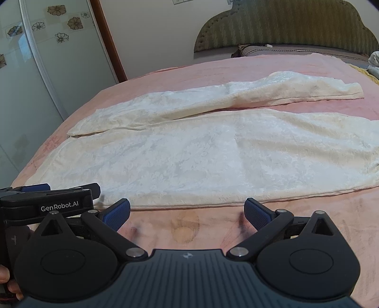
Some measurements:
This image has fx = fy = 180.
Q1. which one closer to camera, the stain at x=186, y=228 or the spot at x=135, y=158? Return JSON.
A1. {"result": "stain at x=186, y=228"}

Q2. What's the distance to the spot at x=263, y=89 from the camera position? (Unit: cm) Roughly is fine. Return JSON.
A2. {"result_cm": 29}

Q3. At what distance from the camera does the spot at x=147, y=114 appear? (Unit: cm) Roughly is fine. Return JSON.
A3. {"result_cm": 34}

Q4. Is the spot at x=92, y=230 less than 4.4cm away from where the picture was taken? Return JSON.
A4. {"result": false}

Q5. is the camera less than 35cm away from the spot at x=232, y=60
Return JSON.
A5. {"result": false}

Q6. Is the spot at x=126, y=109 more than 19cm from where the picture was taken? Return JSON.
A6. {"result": true}

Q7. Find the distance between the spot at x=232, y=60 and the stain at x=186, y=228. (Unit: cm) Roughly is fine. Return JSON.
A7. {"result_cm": 71}

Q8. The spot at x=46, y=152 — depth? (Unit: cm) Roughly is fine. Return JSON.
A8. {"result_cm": 40}

